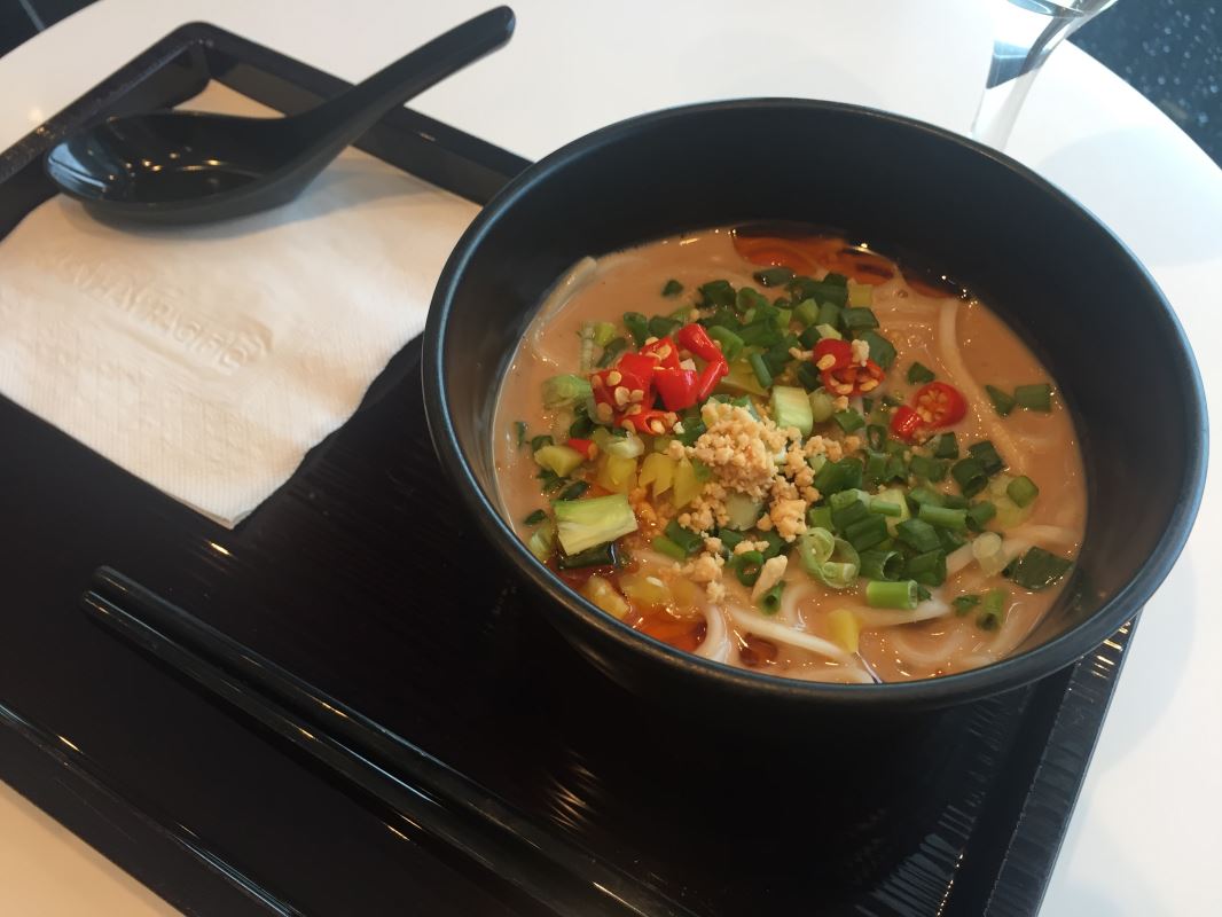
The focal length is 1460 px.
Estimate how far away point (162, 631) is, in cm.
32.5
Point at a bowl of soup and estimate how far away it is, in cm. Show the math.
Pixel: (815, 406)
Endpoints: (430, 332), (1200, 486)
Apparent size = sqrt((1200 - 430)^2 + (486 - 332)^2) = 785 px
Physical size: about 17.2 cm
Depth = focal length * physical size / apparent size = 1460 * 17.2 / 785 = 32.0 cm
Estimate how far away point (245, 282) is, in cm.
39.5
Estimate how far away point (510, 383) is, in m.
0.344
